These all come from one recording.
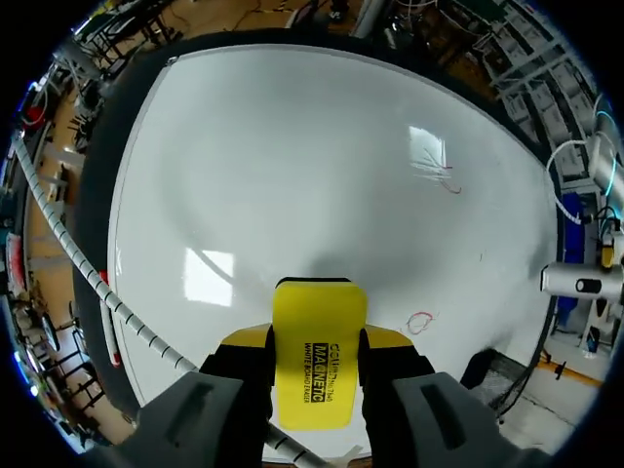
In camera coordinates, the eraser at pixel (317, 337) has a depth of 93 mm.
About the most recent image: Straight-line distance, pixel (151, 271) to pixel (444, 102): 411 mm.
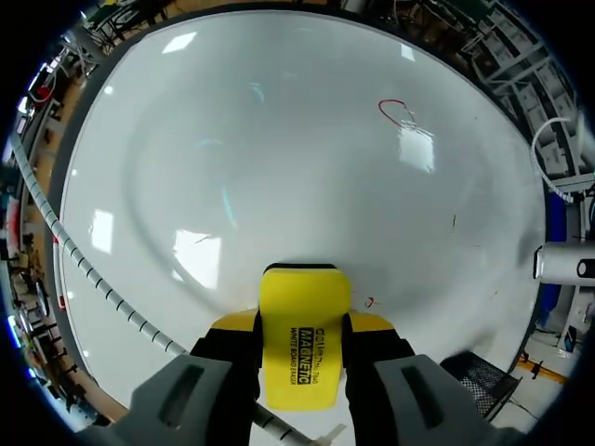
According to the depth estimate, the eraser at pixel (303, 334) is 92 mm from the camera.
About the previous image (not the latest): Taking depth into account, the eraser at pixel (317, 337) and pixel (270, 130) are 173 mm apart.
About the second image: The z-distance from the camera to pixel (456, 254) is 135 mm.
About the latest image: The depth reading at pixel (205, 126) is 120 mm.
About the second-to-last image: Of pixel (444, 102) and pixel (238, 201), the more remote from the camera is pixel (444, 102).
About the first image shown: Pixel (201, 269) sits 161 mm from the camera.
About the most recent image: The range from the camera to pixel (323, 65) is 129 mm.
